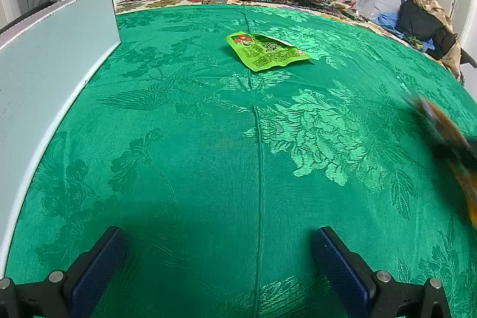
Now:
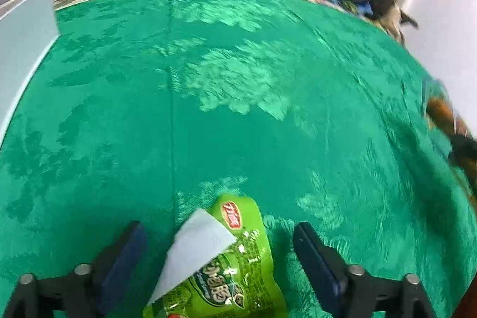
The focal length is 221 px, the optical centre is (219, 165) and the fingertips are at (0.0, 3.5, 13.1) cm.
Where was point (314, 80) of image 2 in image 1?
[405, 139]
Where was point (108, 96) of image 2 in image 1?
[177, 132]
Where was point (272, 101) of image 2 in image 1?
[369, 168]
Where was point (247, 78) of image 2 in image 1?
[343, 135]
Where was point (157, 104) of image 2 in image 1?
[239, 155]
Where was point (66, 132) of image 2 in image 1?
[120, 172]
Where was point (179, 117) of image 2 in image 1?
[269, 179]
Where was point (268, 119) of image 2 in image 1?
[365, 191]
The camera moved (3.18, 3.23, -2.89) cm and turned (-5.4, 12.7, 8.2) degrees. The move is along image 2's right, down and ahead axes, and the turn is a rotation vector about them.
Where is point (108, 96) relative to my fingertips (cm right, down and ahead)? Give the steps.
In image 1: (177, 132)
Lens distortion: too large to triangulate
Estimated depth ≈ 17.6 cm
Right of the camera ≈ -10.1 cm
Down from the camera ≈ -6.4 cm
From the fingertips = (right, down, depth) − fingertips = (-10.1, -6.4, 17.6) − (0.0, 3.5, 13.1) = (-10.1, -9.9, 4.5) cm
Between the fingers? no
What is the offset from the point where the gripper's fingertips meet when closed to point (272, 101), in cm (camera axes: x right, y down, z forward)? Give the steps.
In image 1: (369, 168)
Lens distortion: too large to triangulate
Estimated depth ≈ 19.0 cm
Right of the camera ≈ 4.9 cm
Down from the camera ≈ -5.8 cm
From the fingertips = (right, down, depth) − fingertips = (4.9, -5.8, 19.0) − (0.0, 3.5, 13.1) = (4.9, -9.3, 5.9) cm
Between the fingers? no
